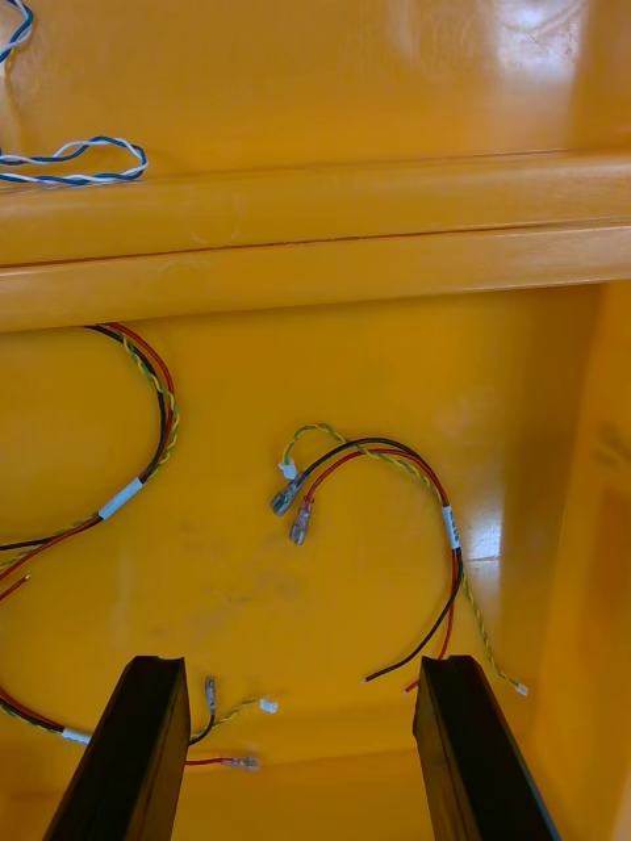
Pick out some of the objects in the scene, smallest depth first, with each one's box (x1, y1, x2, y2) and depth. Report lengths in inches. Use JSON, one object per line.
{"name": "blue white twisted wire", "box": [0, 0, 149, 187], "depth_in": 6.5}
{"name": "red black wire harness", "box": [0, 323, 177, 733], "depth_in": 7.7}
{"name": "red black wire harness", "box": [272, 436, 464, 682], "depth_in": 8.6}

